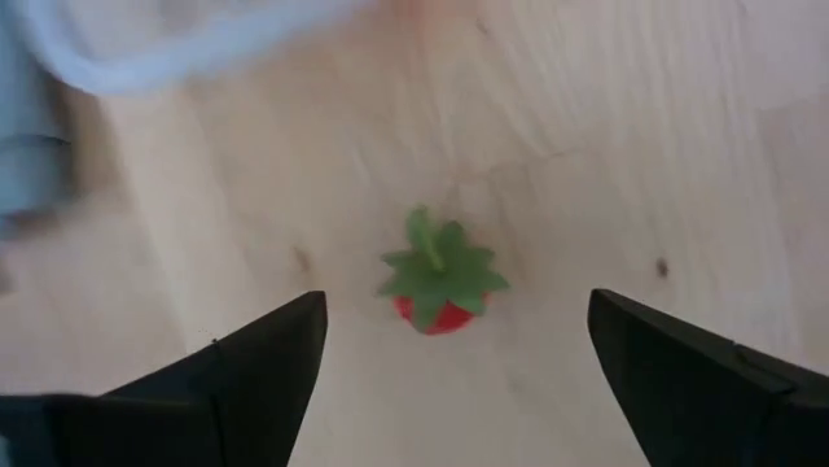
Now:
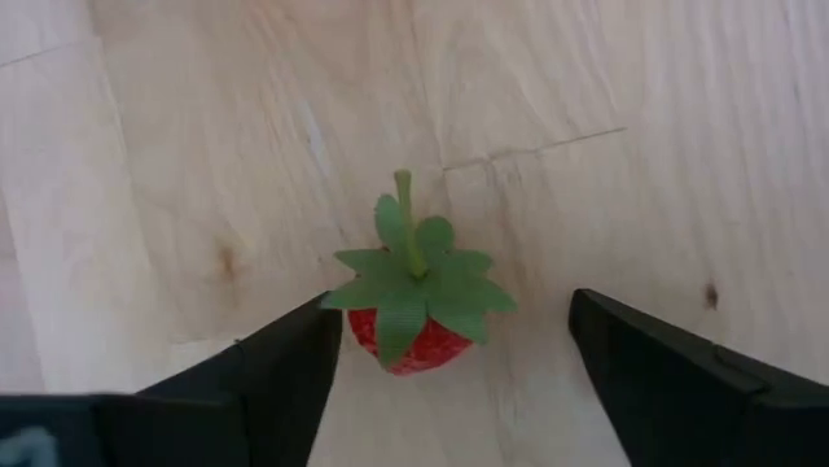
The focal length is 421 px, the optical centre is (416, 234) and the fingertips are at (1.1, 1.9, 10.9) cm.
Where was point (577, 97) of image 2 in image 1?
[553, 125]
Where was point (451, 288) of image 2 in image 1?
[463, 278]
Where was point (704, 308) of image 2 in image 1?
[657, 278]
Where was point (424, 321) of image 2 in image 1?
[445, 303]
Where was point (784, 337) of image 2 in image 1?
[719, 299]
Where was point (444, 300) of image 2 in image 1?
[458, 287]
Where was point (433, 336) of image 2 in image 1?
[451, 313]
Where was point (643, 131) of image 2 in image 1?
[605, 147]
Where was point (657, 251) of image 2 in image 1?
[620, 236]
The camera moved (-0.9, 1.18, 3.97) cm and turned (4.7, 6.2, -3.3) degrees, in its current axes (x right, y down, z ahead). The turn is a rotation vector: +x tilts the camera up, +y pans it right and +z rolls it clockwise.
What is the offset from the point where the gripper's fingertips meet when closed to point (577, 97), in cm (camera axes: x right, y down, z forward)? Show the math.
Same point in image 1: (553, 125)
Lens distortion: small
Without the rotation = (553, 125) rotated by (-4.7, -6.2, 3.3) degrees = (507, 170)
Parallax in y = 170 − 97 = 73 px
Pixels from centre = 170 − 234 = -64 px
Depth = (focal length × move down − pixels from centre × move ahead) / parallax = (421 × 1.18 − (-64) × 3.97) / 73 = (496.78 − (-254.08)) / 73 = 750.86 / 73 = 10.3 cm
Right of the camera = (x − centre x) × depth / focal length = (577 − 416) × 10.3 / 421 = 3.9 cm
Down from the camera = (y − centre y) × depth / focal length = (97 − 234) × 10.3 / 421 = -3.4 cm
Offset = (right, down, depth) − fingertips = (3.9, -3.4, 10.3) − (1.1, 1.9, 10.9) = (2.8, -5.3, -0.6) cm
Between the fingers? no
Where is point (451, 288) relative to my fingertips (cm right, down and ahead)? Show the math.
Same point in image 1: (463, 278)
Lens distortion: small
Without the rotation = (463, 278) rotated by (-4.7, -6.2, 3.3) degrees = (414, 314)
Parallax in x = 414 − 451 = -37 px
Pixels from centre = 414 − 416 = -2 px
Depth = (focal length × move right − pixels from centre × move ahead) / parallax = (421 × (-0.9) − (-2) × 3.97) / (-37) = (-378.9 − (-7.94)) / (-37) = -370.96 / (-37) = 10.0 cm
Right of the camera = (x − centre x) × depth / focal length = (451 − 416) × 10.0 / 421 = 0.8 cm
Down from the camera = (y − centre y) × depth / focal length = (288 − 234) × 10.0 / 421 = 1.3 cm
Offset = (right, down, depth) − fingertips = (0.8, 1.3, 10.0) − (1.1, 1.9, 10.9) = (-0.3, -0.6, -0.9) cm
Between the fingers? yes
